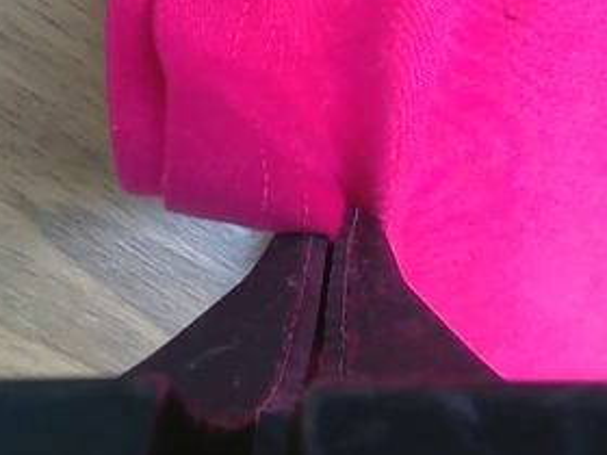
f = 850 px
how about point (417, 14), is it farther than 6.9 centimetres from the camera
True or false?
True
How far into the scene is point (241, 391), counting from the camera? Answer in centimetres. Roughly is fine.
8 centimetres
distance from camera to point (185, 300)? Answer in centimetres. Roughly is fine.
16 centimetres
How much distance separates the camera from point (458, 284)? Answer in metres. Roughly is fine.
0.18 metres
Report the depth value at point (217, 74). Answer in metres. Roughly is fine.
0.13 metres
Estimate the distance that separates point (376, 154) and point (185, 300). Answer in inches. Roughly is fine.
2 inches
